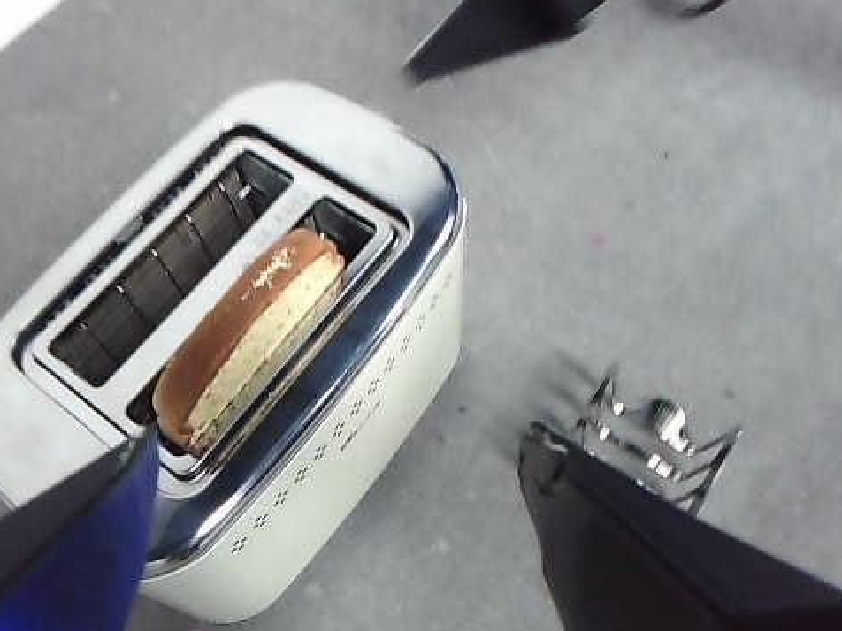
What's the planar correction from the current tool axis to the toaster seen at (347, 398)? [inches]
0.1 in right and 3.9 in down

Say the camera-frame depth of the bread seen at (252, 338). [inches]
12.6 in

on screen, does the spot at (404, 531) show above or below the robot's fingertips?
below

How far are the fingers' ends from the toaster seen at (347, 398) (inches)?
8.9 in

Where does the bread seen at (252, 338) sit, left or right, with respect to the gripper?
left

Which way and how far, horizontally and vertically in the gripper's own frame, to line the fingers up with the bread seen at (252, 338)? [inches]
1.4 in left and 2.3 in down

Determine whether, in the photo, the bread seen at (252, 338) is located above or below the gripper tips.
above

